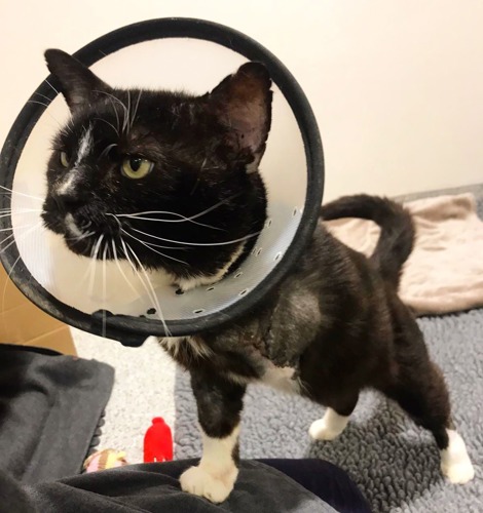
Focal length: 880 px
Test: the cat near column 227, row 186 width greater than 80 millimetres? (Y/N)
Y
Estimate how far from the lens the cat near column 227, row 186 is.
The depth is 592 millimetres.
